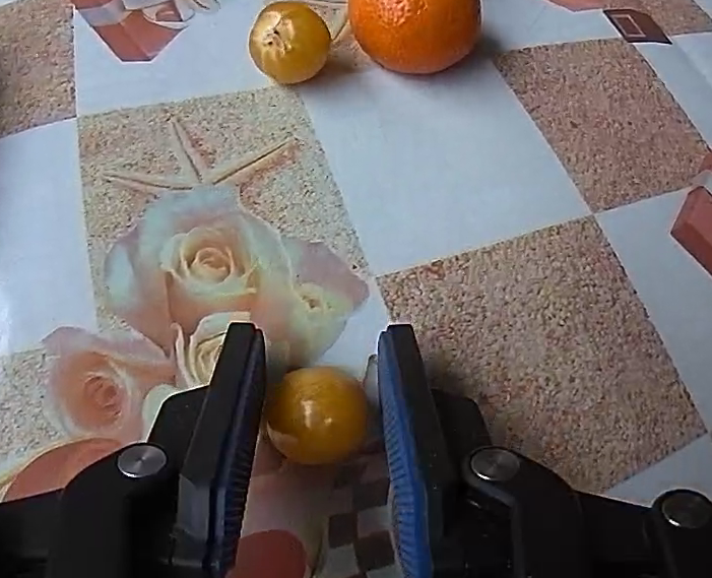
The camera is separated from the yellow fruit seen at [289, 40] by 157 mm.
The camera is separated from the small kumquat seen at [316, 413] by 116 mm.
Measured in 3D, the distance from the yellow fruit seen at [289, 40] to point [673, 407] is 138 mm.
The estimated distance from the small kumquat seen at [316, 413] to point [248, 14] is 135 mm.
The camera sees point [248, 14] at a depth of 187 mm.
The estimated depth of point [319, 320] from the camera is 140 mm.
